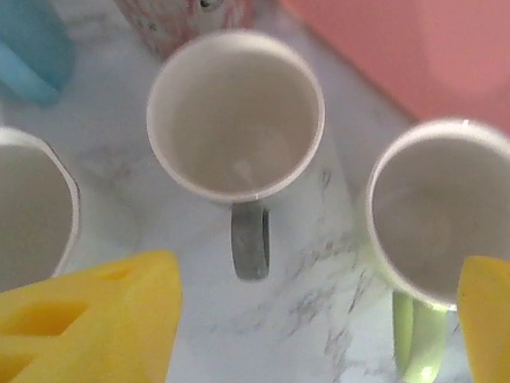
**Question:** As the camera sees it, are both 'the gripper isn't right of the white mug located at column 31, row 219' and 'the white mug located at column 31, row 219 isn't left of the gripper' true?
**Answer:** No

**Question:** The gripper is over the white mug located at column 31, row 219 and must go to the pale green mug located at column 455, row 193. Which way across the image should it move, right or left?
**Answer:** Right

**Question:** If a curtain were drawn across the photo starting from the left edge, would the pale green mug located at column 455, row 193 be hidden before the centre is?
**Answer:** No

